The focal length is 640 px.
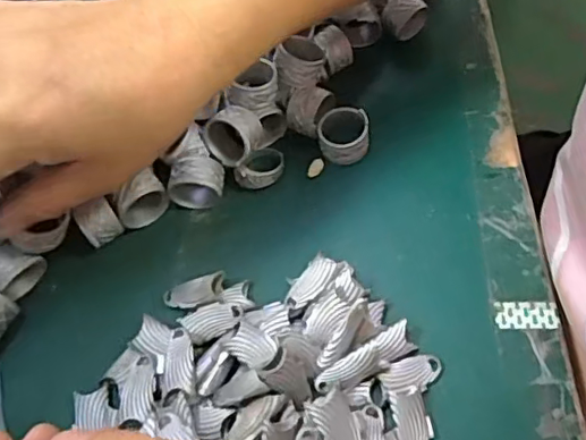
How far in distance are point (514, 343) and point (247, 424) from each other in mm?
121

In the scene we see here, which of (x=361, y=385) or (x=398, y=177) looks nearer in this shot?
(x=361, y=385)

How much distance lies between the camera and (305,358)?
0.922 feet

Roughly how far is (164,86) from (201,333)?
0.382 feet

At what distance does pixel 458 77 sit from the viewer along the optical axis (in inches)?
14.28

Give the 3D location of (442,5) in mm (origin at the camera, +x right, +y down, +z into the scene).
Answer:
(97, -140, 392)

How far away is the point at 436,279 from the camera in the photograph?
1.008ft

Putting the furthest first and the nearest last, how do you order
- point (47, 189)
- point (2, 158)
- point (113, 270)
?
point (113, 270)
point (47, 189)
point (2, 158)

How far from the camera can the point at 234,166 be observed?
0.338m

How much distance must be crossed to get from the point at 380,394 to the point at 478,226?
9.6cm

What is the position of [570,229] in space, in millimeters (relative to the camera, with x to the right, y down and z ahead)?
(128, 4, 287)

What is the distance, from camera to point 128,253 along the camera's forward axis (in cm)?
33.9

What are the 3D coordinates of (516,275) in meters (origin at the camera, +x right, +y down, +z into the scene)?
(0.107, 0.025, 0.302)

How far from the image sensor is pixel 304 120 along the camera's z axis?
1.120 ft

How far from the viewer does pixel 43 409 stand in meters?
0.299

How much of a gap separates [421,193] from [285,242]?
0.248ft

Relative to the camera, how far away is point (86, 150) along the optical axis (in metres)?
0.247

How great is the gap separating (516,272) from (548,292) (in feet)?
0.054

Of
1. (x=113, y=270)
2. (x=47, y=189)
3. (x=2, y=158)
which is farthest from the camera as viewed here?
(x=113, y=270)

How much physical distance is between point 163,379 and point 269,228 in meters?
0.088

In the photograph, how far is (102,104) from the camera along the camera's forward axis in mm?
239

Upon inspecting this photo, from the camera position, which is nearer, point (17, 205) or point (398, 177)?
point (17, 205)

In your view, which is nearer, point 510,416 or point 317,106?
point 510,416
